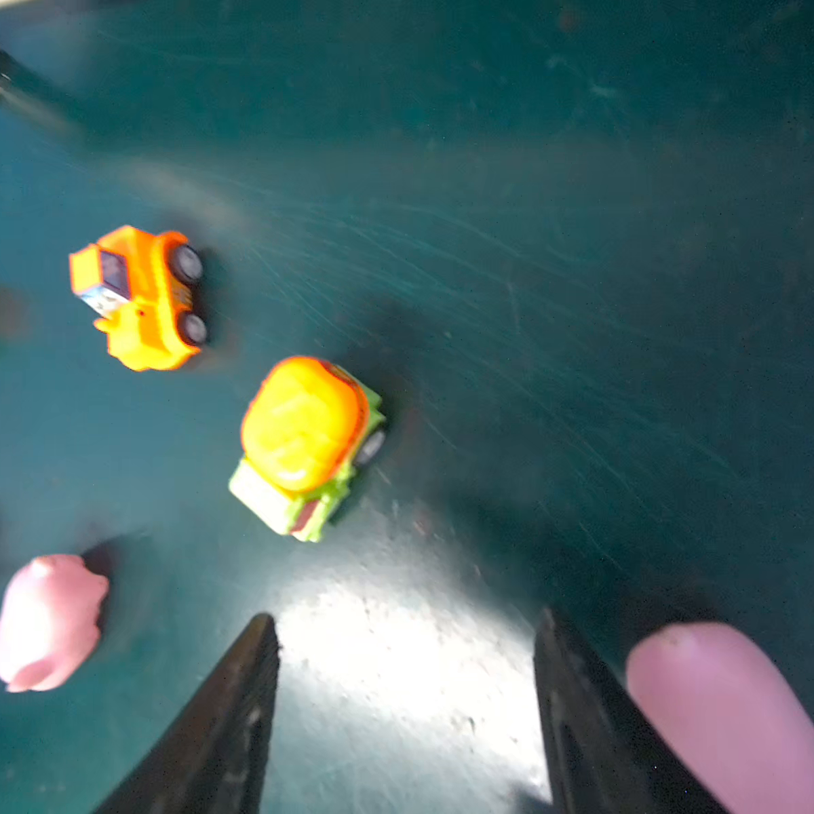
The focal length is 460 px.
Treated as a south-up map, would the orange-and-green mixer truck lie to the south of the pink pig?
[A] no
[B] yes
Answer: [B] yes
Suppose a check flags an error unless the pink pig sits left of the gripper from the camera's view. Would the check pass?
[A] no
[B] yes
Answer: [A] no
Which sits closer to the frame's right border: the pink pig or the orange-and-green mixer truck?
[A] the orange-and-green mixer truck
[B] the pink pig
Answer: [B] the pink pig
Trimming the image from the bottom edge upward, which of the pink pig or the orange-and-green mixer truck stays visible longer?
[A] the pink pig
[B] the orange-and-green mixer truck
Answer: [B] the orange-and-green mixer truck
